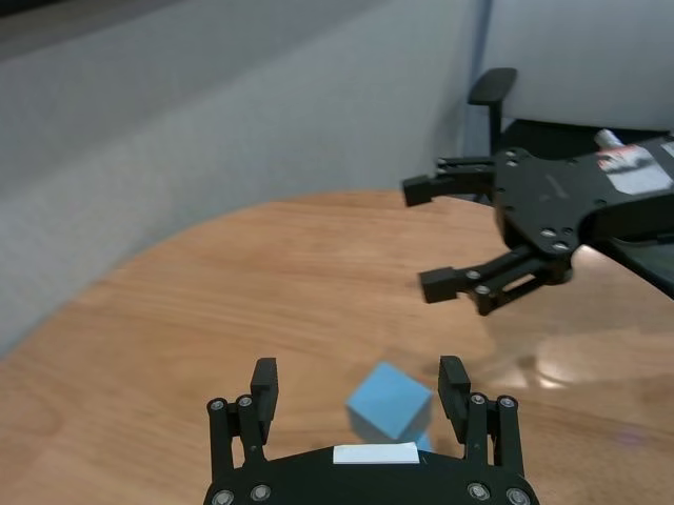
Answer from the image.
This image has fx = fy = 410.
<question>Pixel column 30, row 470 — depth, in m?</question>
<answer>approximately 0.288m</answer>
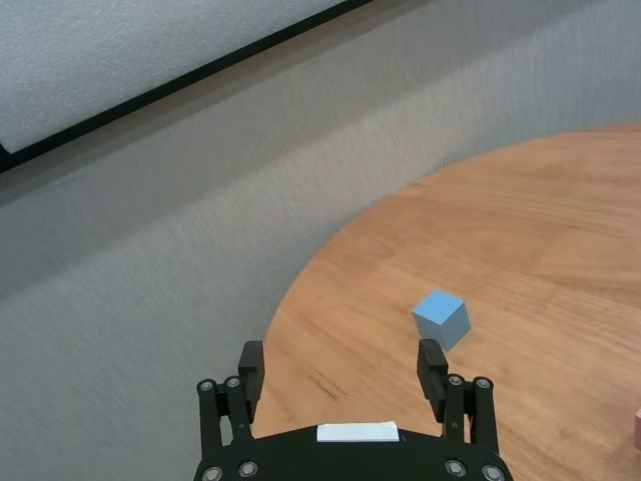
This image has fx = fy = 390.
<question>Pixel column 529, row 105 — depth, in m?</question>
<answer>approximately 0.592m</answer>
